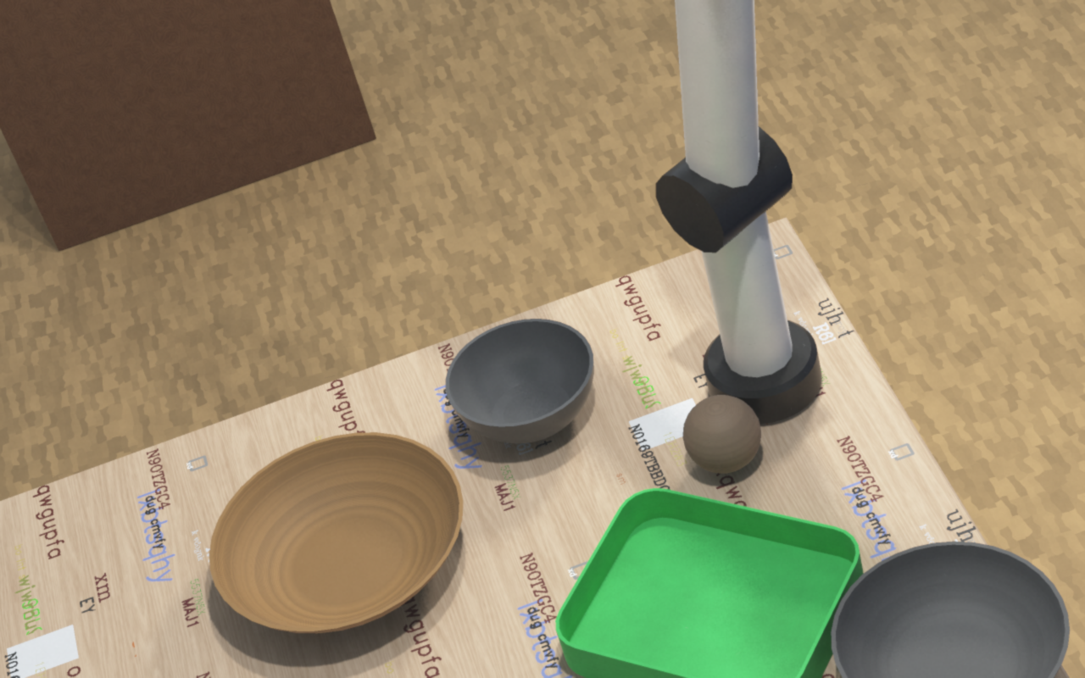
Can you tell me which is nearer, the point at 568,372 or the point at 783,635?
the point at 783,635

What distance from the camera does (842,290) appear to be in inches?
117.06

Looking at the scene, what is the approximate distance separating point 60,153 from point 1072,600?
62.55 inches

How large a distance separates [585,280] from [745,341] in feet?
4.730

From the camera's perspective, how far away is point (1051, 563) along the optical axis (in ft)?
8.454

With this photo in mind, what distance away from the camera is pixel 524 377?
177.6cm

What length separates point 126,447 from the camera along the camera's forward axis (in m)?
3.051

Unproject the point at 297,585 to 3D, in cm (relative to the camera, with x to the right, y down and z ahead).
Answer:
(-17.9, 18.0, 167.3)

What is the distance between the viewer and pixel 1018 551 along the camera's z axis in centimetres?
259.9

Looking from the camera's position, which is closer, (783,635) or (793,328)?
(783,635)

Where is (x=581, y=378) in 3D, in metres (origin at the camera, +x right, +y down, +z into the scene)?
(0.030, 0.030, 1.746)

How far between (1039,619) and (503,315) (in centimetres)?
164.7

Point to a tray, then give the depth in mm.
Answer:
(707, 592), 1586 mm

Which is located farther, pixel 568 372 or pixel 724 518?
pixel 568 372

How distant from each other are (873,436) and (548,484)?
0.795 ft

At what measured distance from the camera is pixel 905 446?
5.411ft

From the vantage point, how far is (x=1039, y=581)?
58.83 inches

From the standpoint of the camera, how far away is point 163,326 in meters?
3.218
